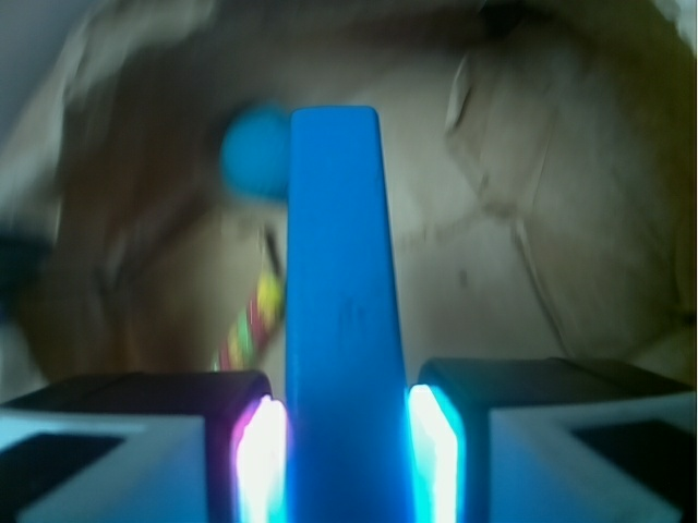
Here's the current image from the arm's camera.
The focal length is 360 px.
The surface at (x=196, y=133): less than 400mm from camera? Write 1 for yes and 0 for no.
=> 1
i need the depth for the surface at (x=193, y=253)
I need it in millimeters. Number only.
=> 187
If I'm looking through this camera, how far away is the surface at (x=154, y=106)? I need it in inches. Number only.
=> 5.4
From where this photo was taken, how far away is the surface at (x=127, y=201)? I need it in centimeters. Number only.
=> 17.0
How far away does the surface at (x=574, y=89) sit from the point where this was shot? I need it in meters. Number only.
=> 0.145
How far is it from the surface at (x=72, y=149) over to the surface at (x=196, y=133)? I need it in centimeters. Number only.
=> 7.0
